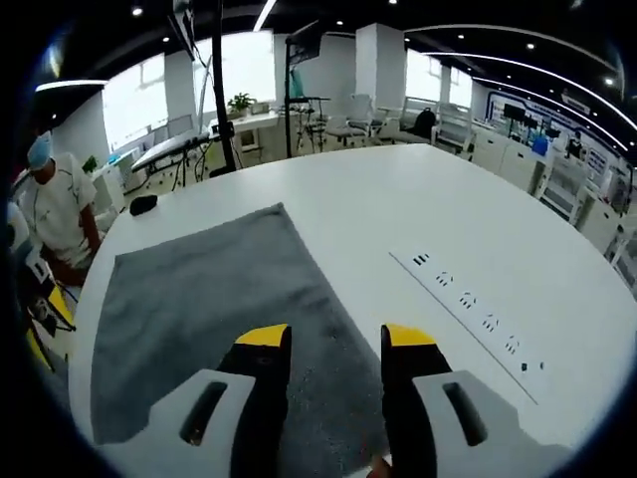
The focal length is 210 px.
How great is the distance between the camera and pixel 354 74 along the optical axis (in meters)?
3.847

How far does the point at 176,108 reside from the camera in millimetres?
2956

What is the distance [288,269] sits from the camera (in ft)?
0.816

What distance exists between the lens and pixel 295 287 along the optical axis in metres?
0.227

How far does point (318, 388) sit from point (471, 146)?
2.736 meters

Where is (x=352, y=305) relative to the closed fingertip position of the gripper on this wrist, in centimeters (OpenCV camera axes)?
(1.3, 1.9, 8.0)

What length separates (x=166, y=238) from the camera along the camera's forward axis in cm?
30.0

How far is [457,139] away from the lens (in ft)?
6.566

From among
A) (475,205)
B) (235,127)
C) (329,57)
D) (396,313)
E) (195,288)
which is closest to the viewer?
(396,313)

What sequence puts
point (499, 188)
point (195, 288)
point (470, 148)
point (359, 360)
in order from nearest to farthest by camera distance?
point (359, 360), point (195, 288), point (499, 188), point (470, 148)

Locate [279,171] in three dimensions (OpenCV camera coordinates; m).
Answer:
(-0.128, -0.156, 0.513)

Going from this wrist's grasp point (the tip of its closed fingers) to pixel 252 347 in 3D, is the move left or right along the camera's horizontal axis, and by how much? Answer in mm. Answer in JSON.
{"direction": "left", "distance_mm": 44}

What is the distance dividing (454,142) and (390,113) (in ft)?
5.101

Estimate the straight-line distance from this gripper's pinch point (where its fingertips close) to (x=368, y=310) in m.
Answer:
0.083

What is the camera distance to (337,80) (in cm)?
383.5

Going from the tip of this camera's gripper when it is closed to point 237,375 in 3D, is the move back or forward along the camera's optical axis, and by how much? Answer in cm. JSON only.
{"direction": "back", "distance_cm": 7.3}

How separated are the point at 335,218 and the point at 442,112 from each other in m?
2.631

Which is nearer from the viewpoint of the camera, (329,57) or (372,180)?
(372,180)

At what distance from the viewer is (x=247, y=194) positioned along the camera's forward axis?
1.363 feet

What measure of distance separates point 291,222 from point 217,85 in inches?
25.40

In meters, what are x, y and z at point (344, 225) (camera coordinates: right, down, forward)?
(0.024, -0.011, 0.320)

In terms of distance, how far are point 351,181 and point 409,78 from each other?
5.274 metres

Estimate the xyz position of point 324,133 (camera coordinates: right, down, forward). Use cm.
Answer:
(-6.8, -151.7, 298.6)

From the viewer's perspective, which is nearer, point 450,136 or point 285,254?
point 285,254

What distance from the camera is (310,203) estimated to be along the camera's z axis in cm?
37.4

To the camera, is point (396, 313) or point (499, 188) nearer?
point (396, 313)

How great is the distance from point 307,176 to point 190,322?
1.281 ft
